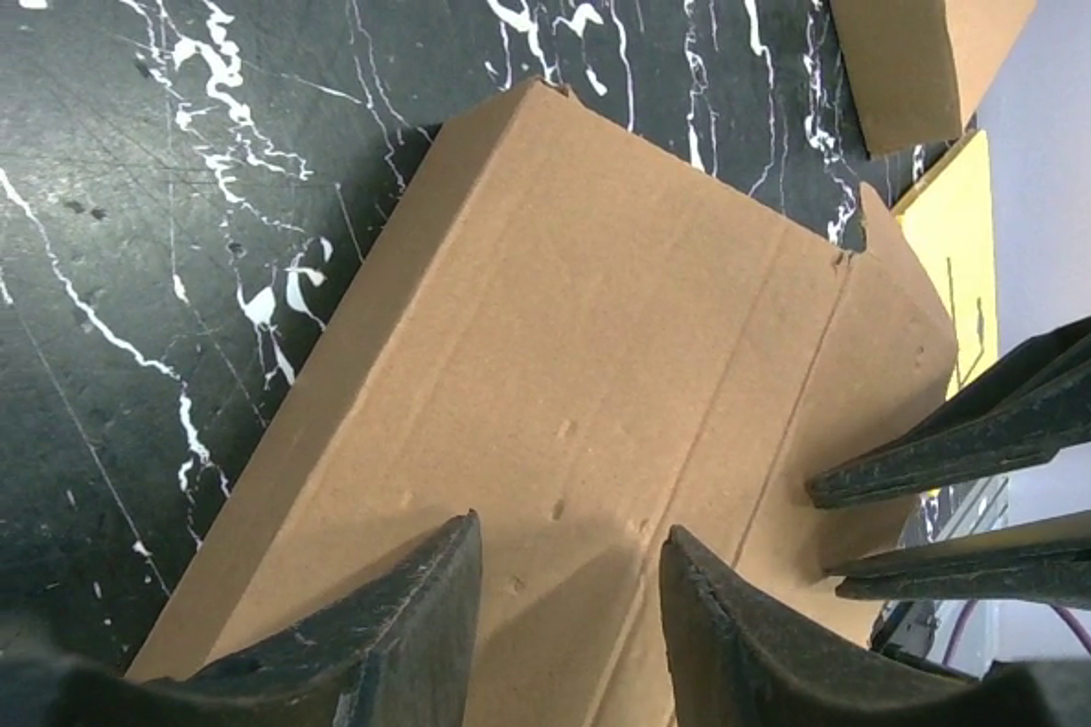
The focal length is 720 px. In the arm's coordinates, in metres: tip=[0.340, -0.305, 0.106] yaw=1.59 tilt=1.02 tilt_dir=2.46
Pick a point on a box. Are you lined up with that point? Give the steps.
Box: at (926, 59)
Going straight down, the gripper lands at: (552, 534)
Offset right in the picture: about 0.289 m
Offset up in the picture: about 0.173 m
Picture right, in the arm's axes = (cos(yaw), sin(yaw)) = (cos(1.59), sin(1.59)) = (-0.019, 1.000)
Picture up, in the arm's axes = (-sin(yaw), cos(yaw)) = (-1.000, -0.019)
Move = offset right * picture right + offset up * picture up = 0.289 * (-0.019, 1.000) + 0.173 * (-1.000, -0.019) = (-0.178, 0.286) m
Goal = tip + move = (0.340, -0.305) + (-0.178, 0.286) = (0.162, -0.019) m
Distance to move = sqrt((-0.178)^2 + 0.286^2) = 0.337 m
Lined up (within 0.02 m)? 0.337 >= 0.02, so no
